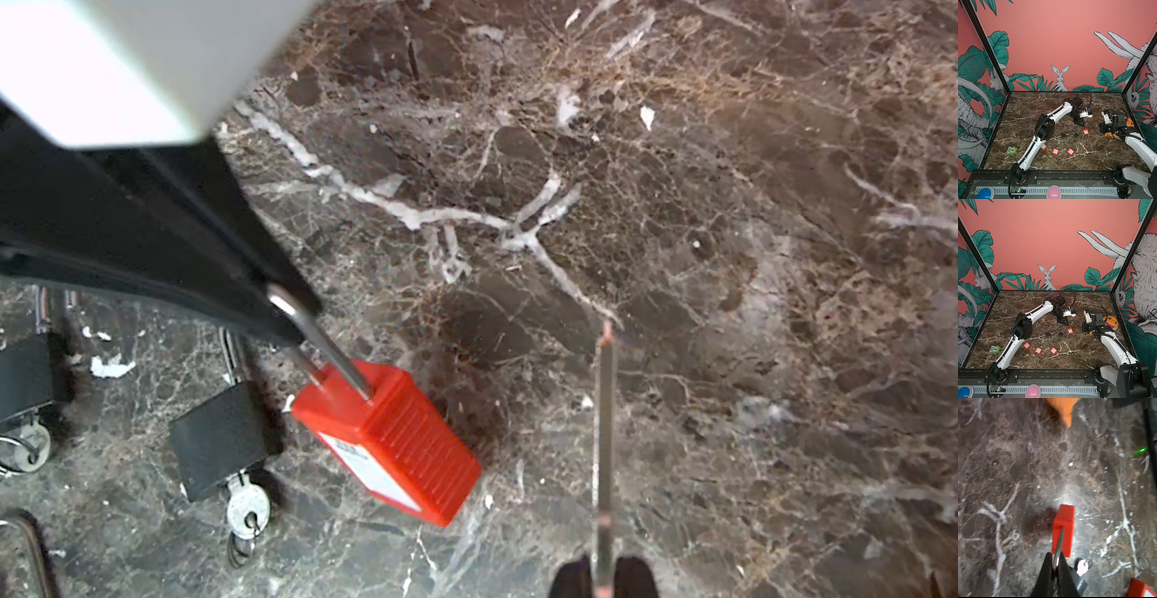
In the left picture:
<question>Depth difference? the black padlock seen at column 221, row 438 vs. the point at column 772, row 23. Report lengths in cm.</question>
<answer>4.9 centimeters</answer>
<question>distance camera the point at column 392, row 174
Report lengths in cm.</question>
<answer>25.6 centimeters</answer>
<question>What is the depth value of the point at column 640, row 196, in cm?</question>
<answer>21.7 centimeters</answer>
<question>Tell me the distance between the camera and the point at column 128, row 322. Report lengths in cm.</question>
<answer>29.3 centimeters</answer>
